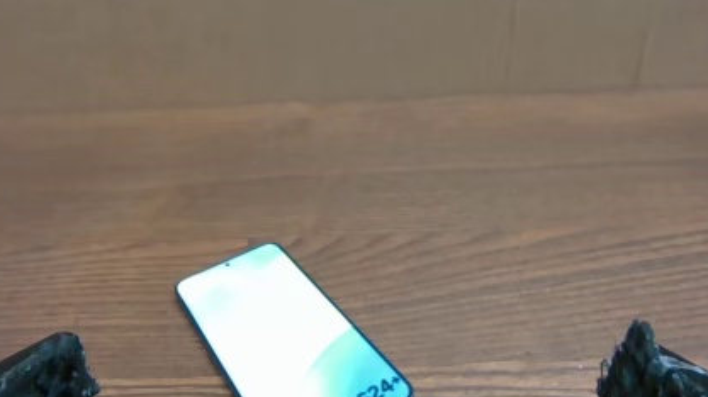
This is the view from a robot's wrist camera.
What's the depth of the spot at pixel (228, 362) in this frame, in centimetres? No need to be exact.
Roughly 30 cm from the viewpoint.
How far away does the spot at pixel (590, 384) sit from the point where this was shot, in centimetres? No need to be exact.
About 29 cm.
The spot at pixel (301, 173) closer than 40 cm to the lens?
No
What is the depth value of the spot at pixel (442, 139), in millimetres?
522 mm, roughly.
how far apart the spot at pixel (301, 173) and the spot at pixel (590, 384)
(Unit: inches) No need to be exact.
The distance is about 11 in.
